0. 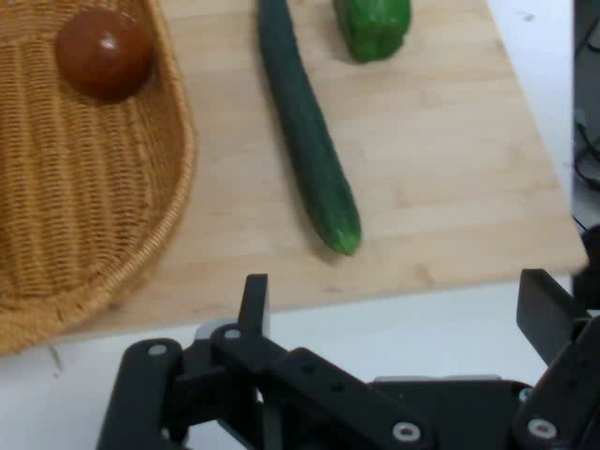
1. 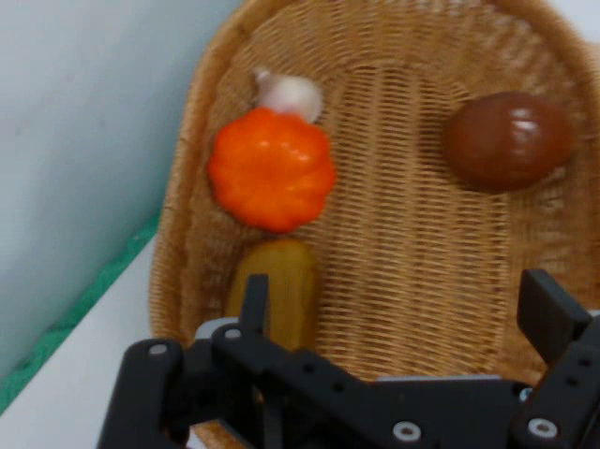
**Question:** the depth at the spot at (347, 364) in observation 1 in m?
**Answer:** roughly 0.370 metres

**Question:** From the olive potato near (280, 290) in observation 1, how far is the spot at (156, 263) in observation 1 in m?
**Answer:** roughly 0.075 metres

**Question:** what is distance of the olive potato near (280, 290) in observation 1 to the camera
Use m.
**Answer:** roughly 0.339 metres

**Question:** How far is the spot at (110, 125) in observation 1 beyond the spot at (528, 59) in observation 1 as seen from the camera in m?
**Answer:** roughly 0.161 metres

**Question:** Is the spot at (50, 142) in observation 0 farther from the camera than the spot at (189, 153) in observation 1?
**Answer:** yes

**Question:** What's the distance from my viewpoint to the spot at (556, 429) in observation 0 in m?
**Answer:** roughly 0.092 metres

